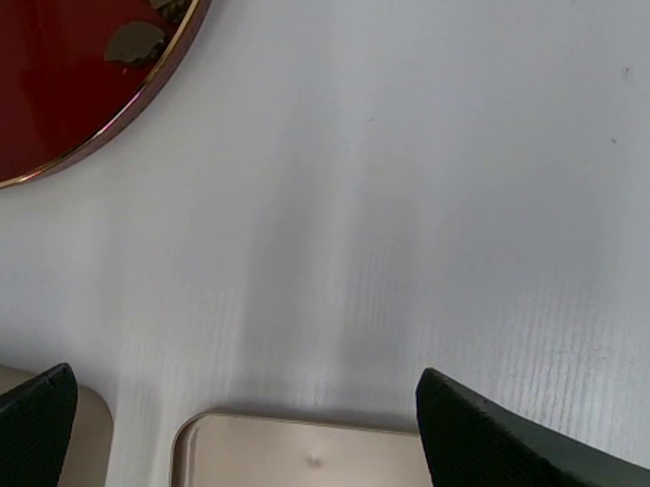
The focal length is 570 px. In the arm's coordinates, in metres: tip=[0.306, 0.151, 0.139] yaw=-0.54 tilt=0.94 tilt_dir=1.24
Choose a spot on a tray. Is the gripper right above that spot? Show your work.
Tray: pixel (3, 77)
Where the gripper would land: (322, 361)
Error right in the image ≈ -0.175 m
Error up in the image ≈ 0.155 m
Image right, in the arm's axes = (cos(yaw), sin(yaw)) = (cos(-0.54), sin(-0.54)) = (0.858, -0.514)
Image up, in the arm's axes = (-sin(yaw), cos(yaw)) = (0.514, 0.858)
Move = error right * image right + error up * image up = -0.175 * (0.858, -0.514) + 0.155 * (0.514, 0.858) = (-0.070, 0.223) m
Target = tip + move = (0.306, 0.151) + (-0.070, 0.223) = (0.236, 0.374) m
Length of the move = sqrt((-0.070)^2 + 0.223^2) = 0.234 m
Lined up (within 0.02 m)? 0.234 >= 0.02, so no
